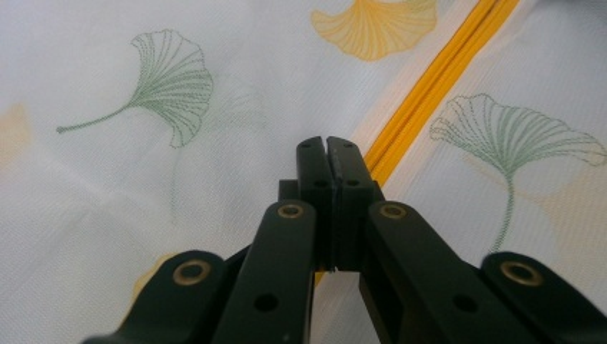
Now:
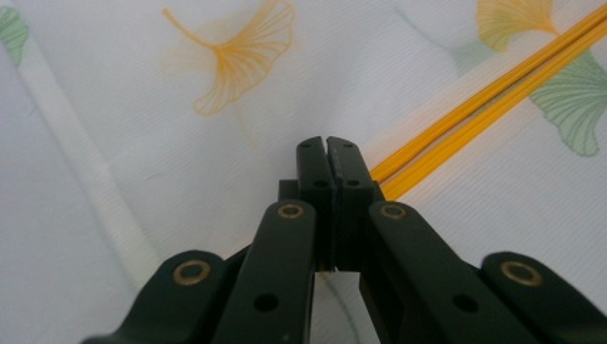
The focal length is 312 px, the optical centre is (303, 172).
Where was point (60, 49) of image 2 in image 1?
out of view
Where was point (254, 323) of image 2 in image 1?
on the gripper
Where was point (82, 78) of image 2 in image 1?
out of view
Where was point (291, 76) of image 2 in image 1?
out of view
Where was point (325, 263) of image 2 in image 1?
on the gripper
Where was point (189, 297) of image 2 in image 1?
on the gripper
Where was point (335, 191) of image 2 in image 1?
on the gripper
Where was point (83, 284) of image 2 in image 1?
out of view
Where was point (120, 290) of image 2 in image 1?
out of view
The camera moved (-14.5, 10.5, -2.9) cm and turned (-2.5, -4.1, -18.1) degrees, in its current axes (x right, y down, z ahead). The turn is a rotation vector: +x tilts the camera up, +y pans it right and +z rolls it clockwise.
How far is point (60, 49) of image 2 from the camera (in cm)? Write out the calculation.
In image 1: out of view, so can't triangulate
Depth ≈ 12.8 cm
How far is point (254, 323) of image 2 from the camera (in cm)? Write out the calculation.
In image 1: it moves with the camera, so can't triangulate
Depth ≈ 4.6 cm
